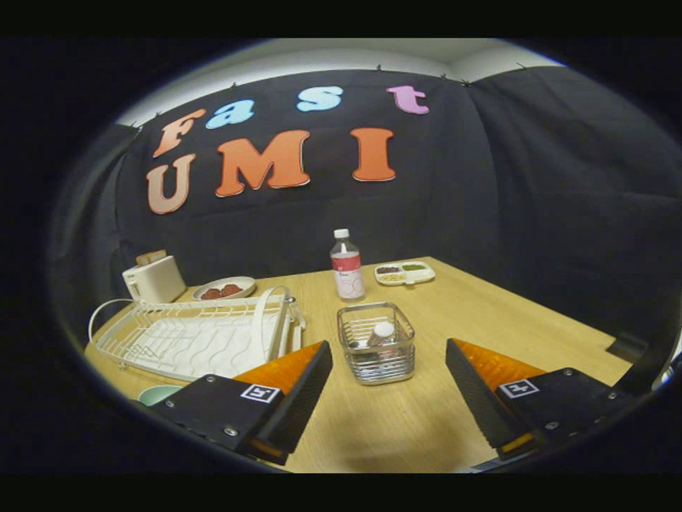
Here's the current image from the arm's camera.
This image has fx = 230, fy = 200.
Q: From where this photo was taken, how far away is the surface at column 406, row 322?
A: 23.4 cm
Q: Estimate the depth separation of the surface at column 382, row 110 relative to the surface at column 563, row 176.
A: 24.2 cm
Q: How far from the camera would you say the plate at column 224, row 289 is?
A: 62.1 cm
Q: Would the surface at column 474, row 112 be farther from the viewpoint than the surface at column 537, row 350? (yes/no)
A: yes
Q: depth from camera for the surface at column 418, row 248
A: 82.7 cm
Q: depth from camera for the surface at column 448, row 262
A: 83.4 cm
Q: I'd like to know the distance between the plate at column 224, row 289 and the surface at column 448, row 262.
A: 79.5 cm
